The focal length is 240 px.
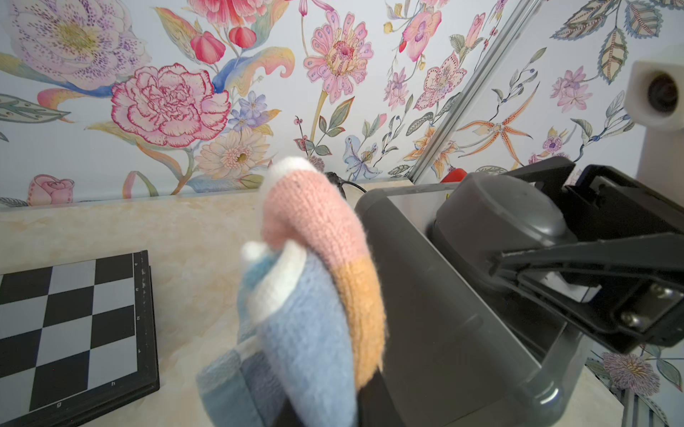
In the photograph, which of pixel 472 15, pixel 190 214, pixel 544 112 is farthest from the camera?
pixel 544 112

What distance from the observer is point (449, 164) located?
2.748ft

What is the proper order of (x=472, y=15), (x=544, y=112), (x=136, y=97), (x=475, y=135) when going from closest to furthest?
(x=136, y=97), (x=472, y=15), (x=544, y=112), (x=475, y=135)

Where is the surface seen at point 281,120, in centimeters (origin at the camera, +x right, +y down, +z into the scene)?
(-12.3, -17.7, 48.5)

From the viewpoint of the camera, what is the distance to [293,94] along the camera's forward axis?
461 millimetres

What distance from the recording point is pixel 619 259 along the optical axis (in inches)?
4.66

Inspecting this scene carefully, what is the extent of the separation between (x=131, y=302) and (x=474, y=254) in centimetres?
36.1

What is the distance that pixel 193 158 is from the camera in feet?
1.447

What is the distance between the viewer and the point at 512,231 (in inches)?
5.45

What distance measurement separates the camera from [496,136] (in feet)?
2.359

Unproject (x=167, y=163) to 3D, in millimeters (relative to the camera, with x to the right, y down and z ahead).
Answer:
(-312, -84, 423)

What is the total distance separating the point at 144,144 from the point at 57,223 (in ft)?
0.506

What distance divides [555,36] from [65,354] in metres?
1.026

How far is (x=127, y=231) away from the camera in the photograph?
1.211 ft

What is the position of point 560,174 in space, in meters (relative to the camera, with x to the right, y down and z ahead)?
(0.165, -0.028, 0.183)

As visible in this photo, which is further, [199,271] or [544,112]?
[544,112]

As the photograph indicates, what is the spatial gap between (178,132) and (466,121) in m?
0.790

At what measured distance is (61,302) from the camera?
25.6cm

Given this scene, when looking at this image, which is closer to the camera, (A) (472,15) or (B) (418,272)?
(B) (418,272)

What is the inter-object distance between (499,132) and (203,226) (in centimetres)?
80.5

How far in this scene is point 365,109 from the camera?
0.588 m

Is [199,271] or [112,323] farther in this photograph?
[199,271]

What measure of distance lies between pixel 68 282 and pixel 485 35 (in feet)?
3.067
